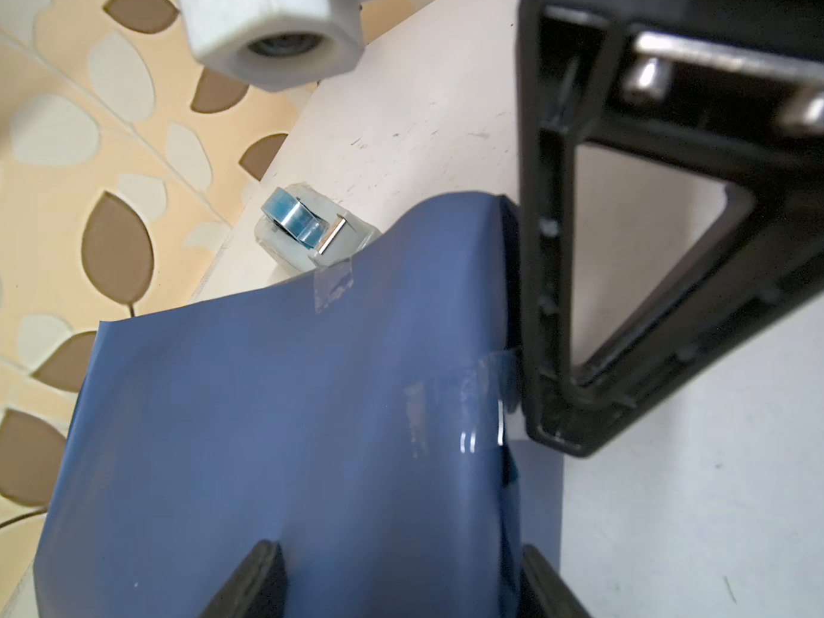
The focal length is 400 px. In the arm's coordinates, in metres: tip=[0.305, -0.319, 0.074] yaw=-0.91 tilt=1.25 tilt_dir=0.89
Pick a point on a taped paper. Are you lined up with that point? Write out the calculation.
Taped paper: at (262, 450)
Spot straight below the gripper: (400, 566)
Error right in the image ≈ -0.043 m
Error up in the image ≈ 0.034 m
Image right, in the arm's axes = (cos(yaw), sin(yaw)) = (cos(-0.91), sin(-0.91)) = (0.614, -0.790)
Image up, in the arm's axes = (-sin(yaw), cos(yaw)) = (0.790, 0.614)
Move = error right * image right + error up * image up = -0.043 * (0.614, -0.790) + 0.034 * (0.790, 0.614) = (0.000, 0.055) m
Target = tip + move = (0.305, -0.319) + (0.000, 0.055) = (0.305, -0.264) m
Distance to move = sqrt(0.000^2 + 0.055^2) = 0.055 m
Lined up (within 0.02 m)? 0.055 >= 0.02, so no
